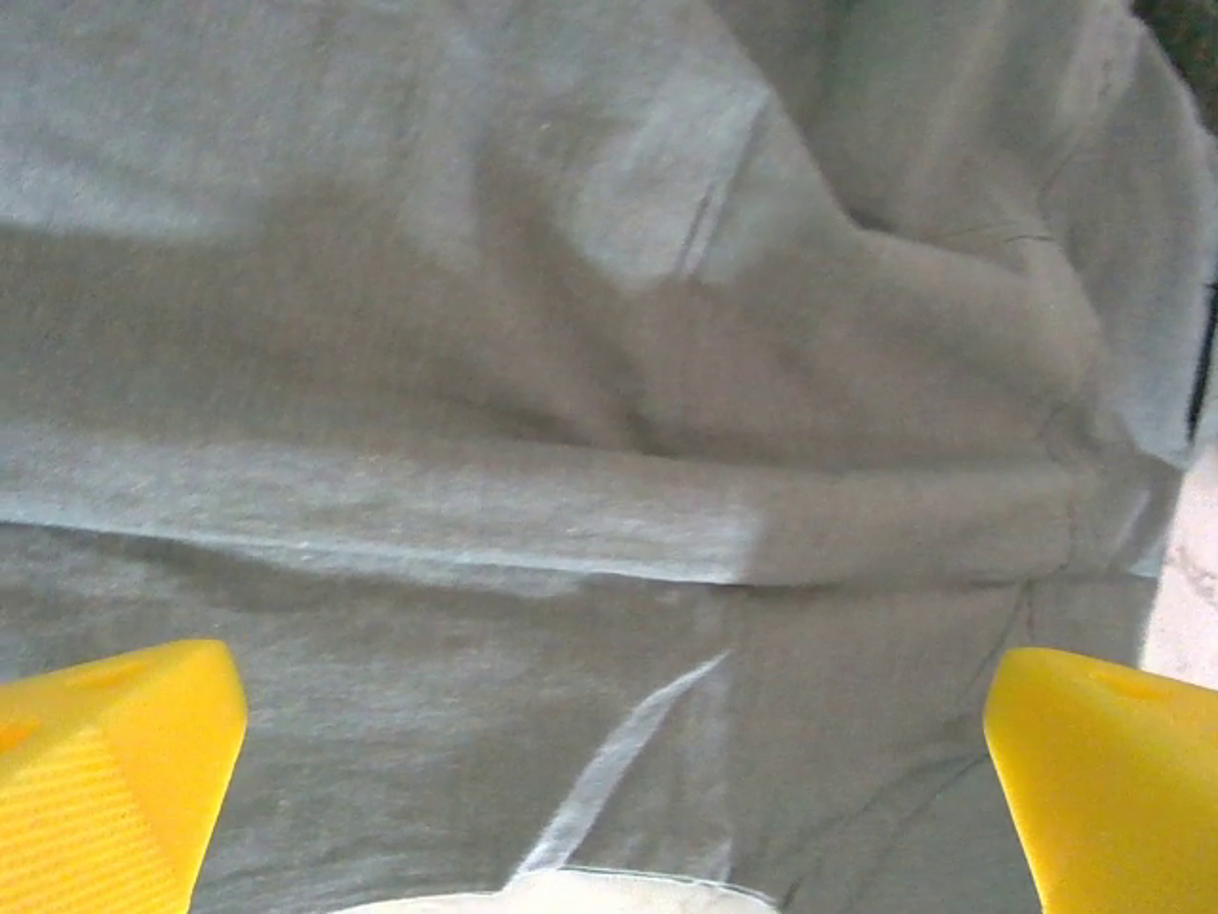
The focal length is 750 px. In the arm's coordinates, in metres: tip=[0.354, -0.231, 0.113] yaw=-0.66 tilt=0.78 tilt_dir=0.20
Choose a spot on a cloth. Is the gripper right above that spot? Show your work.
Cloth: pixel (615, 398)
Where the gripper would land: (393, 590)
Error right in the image ~ 0.063 m
Error up in the image ~ 0.051 m
Image right, in the arm's axes = (cos(yaw), sin(yaw)) = (cos(-0.66), sin(-0.66)) = (0.790, -0.613)
Image up, in the arm's axes = (-sin(yaw), cos(yaw)) = (0.613, 0.790)
Move = error right * image right + error up * image up = 0.063 * (0.790, -0.613) + 0.051 * (0.613, 0.790) = (0.081, 0.002) m
Goal = tip + move = (0.354, -0.231) + (0.081, 0.002) = (0.435, -0.229) m
Length of the move = sqrt(0.081**2 + 0.002**2) = 0.081 m
Lined up (within 0.02 m)? 0.081 >= 0.02, so no
